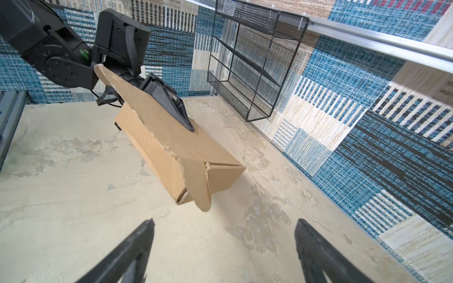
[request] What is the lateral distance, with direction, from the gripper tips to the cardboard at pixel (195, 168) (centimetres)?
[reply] 2.3 cm to the left
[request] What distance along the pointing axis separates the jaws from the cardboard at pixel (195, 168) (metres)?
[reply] 0.055 m
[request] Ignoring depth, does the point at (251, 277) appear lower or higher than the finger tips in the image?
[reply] lower
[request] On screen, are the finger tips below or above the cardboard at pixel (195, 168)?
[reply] below
